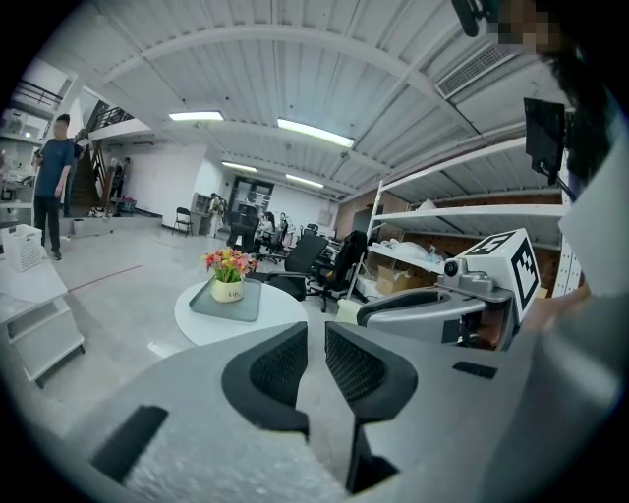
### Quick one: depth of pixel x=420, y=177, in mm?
about 1230 mm

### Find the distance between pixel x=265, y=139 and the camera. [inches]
about 120.0 in

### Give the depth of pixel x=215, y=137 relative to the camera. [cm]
about 294.8 cm

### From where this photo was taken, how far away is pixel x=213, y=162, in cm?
about 390.3 cm

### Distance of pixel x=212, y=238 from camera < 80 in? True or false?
false

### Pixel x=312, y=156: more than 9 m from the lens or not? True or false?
false

